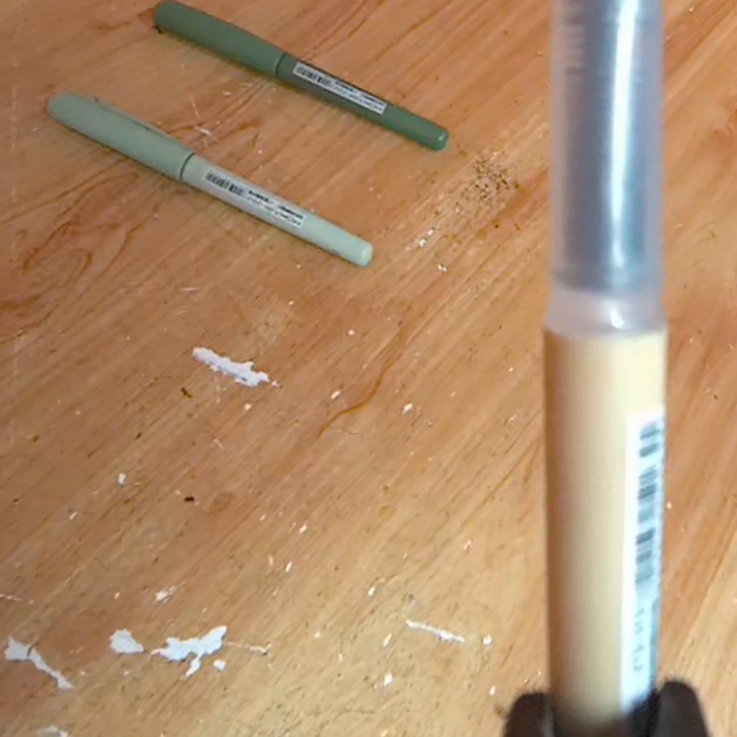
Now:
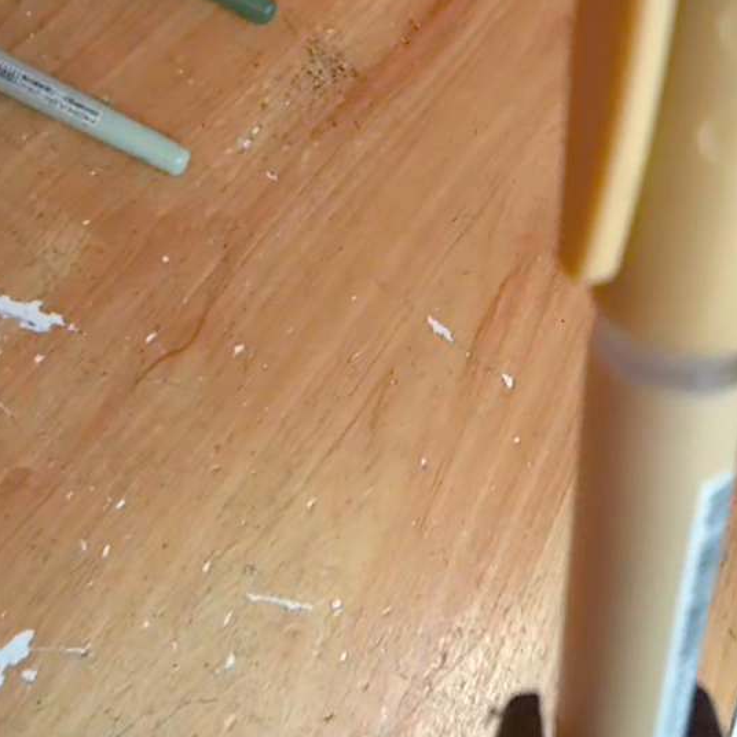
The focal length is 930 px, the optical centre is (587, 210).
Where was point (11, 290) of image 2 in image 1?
[231, 353]
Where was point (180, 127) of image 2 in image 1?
[369, 230]
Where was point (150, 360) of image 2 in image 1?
[334, 413]
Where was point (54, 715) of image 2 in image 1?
[236, 702]
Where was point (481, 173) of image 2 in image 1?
hidden
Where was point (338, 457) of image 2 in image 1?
[493, 507]
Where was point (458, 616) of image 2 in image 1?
hidden
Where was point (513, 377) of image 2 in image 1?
hidden
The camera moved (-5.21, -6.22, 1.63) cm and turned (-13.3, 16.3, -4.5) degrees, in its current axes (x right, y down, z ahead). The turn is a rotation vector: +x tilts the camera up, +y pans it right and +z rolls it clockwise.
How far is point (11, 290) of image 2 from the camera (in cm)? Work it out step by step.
Match in image 1: (231, 353)
Lens distortion: small, but non-square pixels can throw off triangulation
Depth by eye ≈ 27.8 cm
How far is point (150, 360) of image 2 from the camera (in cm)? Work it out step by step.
Match in image 1: (334, 413)
Lens distortion: small, but non-square pixels can throw off triangulation
Depth by eye ≈ 29.4 cm
